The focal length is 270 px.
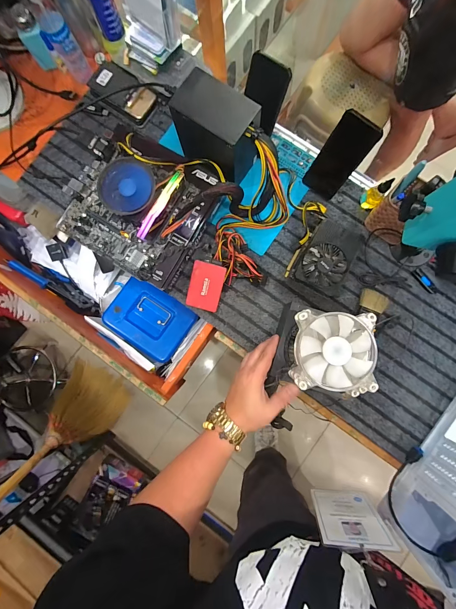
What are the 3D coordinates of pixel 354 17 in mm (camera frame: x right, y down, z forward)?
(397, -899, 835)

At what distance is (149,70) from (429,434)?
967mm

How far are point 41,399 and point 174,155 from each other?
136.6cm

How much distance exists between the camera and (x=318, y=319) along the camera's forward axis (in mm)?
433

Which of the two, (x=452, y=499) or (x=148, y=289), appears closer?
(x=452, y=499)

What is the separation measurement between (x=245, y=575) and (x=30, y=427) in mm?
1466

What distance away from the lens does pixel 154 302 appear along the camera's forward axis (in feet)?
2.197

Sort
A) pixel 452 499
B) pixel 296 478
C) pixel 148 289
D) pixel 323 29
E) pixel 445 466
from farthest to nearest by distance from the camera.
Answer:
pixel 296 478 → pixel 323 29 → pixel 148 289 → pixel 445 466 → pixel 452 499

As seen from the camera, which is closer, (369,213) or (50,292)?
(369,213)

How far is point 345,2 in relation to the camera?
1.061 m

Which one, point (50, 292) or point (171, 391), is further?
point (50, 292)

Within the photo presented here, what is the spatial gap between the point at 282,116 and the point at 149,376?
126.1 cm

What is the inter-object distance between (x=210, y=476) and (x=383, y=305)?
0.465 metres

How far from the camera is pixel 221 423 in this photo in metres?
0.449

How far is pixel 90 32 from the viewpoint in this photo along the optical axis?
0.616 metres

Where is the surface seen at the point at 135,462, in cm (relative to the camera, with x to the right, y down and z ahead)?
(-44.7, 76.4, 128.8)

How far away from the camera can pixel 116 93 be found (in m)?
0.605

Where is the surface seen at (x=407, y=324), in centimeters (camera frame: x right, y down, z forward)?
(38.5, 4.4, 57.1)

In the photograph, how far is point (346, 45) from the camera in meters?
0.906

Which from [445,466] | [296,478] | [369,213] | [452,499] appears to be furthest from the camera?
[296,478]

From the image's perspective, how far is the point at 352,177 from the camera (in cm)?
59.6

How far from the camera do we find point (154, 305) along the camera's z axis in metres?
0.667

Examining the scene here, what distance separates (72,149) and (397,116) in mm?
1031
